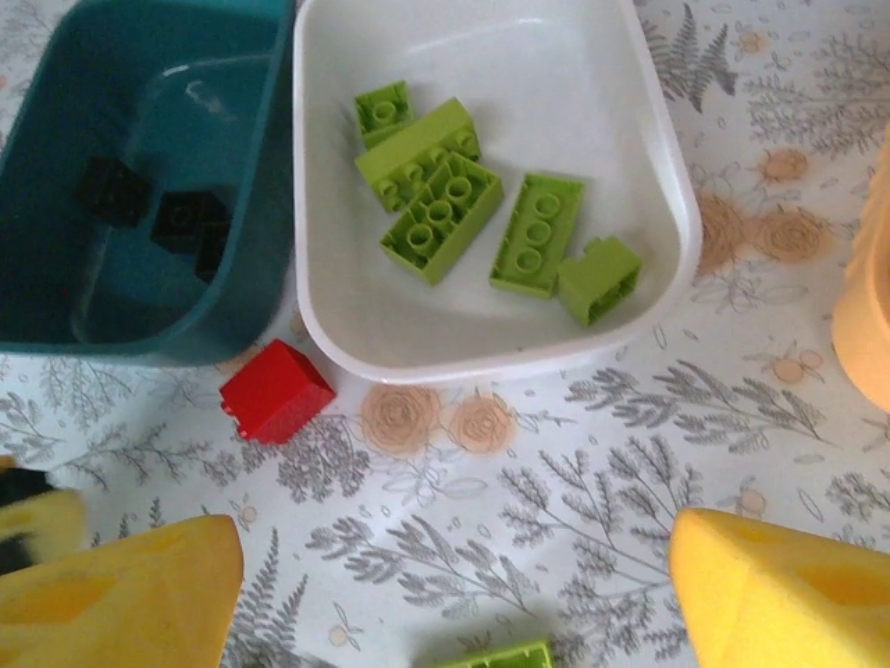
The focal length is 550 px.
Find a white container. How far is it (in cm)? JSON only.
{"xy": [554, 77], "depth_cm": 31.3}
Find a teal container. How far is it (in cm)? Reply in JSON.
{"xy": [171, 86], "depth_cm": 38.0}
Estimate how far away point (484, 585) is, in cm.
23.8
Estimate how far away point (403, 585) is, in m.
0.24
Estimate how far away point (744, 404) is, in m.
0.24
